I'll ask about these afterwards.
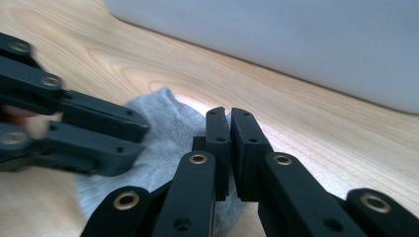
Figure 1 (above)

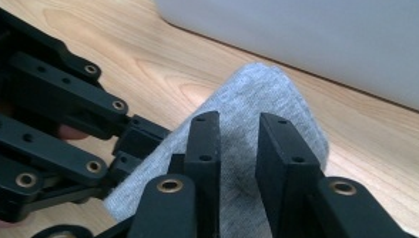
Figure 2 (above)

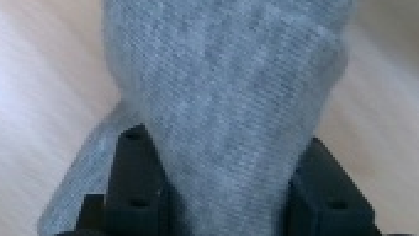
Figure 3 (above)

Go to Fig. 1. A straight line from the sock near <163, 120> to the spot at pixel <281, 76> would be 9.9 cm long.
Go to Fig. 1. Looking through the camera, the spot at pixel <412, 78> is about 11.4 cm away.
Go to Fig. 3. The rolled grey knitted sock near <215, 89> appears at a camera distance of 7.7 cm.
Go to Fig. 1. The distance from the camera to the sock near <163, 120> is 10.6 cm.
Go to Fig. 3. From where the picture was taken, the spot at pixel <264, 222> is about 8.5 cm away.
